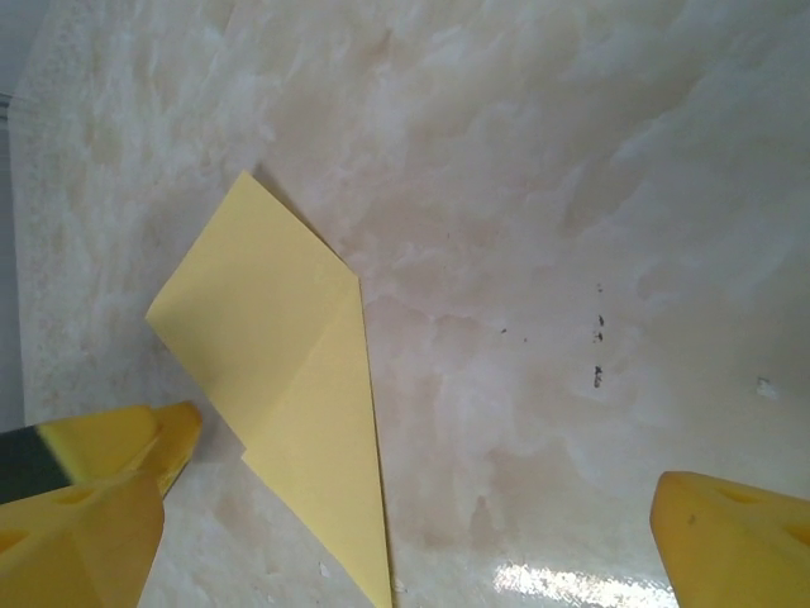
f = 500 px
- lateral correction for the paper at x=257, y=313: Left.
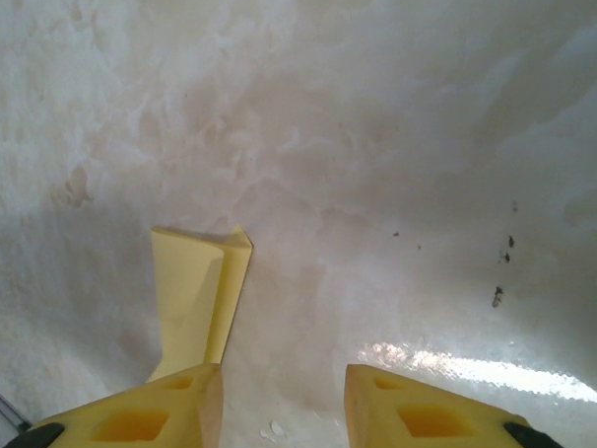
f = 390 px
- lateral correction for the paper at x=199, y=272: Left.
